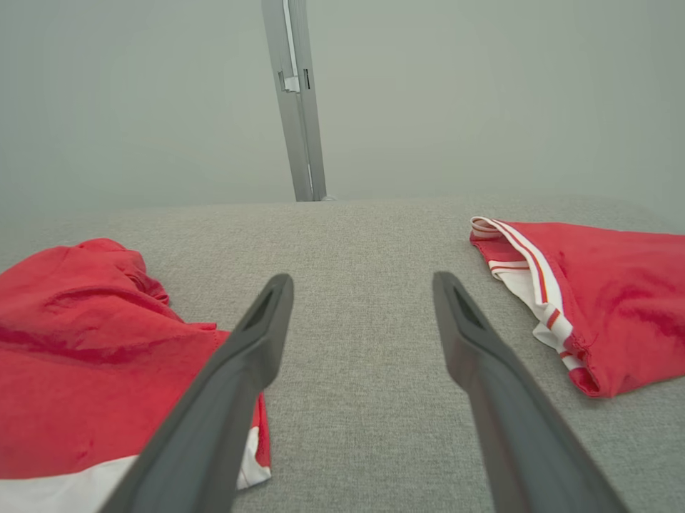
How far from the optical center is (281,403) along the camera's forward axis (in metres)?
0.214

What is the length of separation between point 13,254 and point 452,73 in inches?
28.34

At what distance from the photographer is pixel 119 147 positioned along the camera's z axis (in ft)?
2.561

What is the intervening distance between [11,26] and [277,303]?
0.952 m

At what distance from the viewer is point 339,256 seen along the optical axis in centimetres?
33.8

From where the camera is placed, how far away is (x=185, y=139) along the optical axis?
0.755 meters

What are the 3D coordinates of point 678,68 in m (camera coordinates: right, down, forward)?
(0.603, -0.338, 0.591)

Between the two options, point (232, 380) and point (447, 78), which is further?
point (447, 78)

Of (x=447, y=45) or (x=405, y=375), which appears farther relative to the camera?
(x=447, y=45)

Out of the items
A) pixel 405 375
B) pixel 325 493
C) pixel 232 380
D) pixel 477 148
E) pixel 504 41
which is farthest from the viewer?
pixel 477 148

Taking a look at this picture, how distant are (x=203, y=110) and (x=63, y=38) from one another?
288mm

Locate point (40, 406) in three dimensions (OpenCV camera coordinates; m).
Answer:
(-0.177, 0.088, 0.203)

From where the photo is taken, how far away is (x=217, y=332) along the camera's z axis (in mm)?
221

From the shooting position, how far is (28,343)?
0.222 meters

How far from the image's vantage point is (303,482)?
7.07 inches

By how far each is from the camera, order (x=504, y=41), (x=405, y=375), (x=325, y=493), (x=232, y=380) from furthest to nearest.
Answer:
1. (x=504, y=41)
2. (x=405, y=375)
3. (x=325, y=493)
4. (x=232, y=380)

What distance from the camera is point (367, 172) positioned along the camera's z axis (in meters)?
0.761

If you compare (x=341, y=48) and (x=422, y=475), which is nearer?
(x=422, y=475)

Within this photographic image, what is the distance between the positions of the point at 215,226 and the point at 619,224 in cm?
45.9

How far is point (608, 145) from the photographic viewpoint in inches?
26.62

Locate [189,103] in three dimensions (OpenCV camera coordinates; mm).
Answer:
(-307, -308, 710)

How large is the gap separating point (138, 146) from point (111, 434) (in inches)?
29.18

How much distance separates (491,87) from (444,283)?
2.225ft
